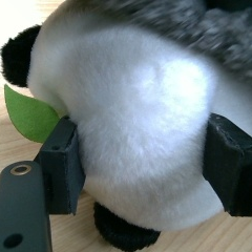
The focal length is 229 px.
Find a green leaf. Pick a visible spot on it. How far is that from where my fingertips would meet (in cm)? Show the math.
Where the fingertips would meet: pixel (137, 141), depth: about 11.4 cm
Green leaf: pixel (29, 114), depth: about 11.4 cm
Forward = object depth - fingertip depth = 11.4 - 11.4 = 0.0 cm
Right of the fingertips: about -5.4 cm
Down from the fingertips: about -1.4 cm
Total distance = sqrt(forward^2 + right^2 + down^2) = sqrt(0.0^2 + (-5.4)^2 + (-1.4)^2) = 5.6 cm
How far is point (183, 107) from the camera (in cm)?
9.2
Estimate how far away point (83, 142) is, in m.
0.090
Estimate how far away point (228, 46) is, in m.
0.083
